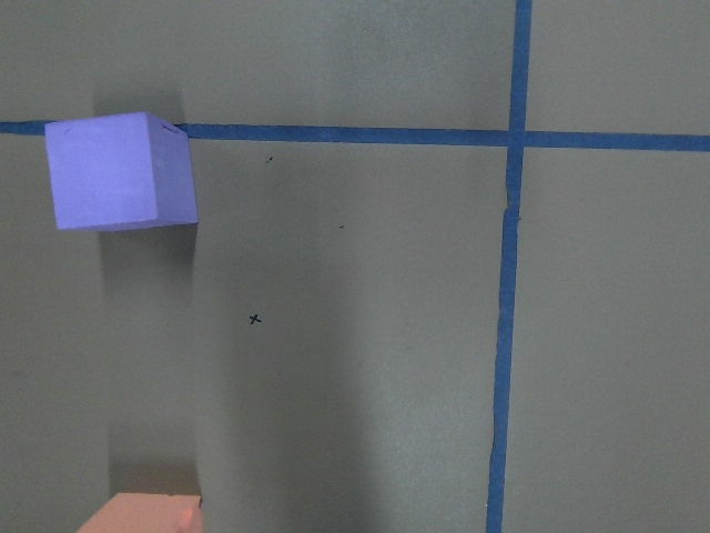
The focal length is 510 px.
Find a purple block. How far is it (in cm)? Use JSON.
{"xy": [119, 167], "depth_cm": 28.3}
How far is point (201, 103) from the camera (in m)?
0.338
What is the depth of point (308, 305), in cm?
34.2
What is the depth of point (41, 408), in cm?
35.7
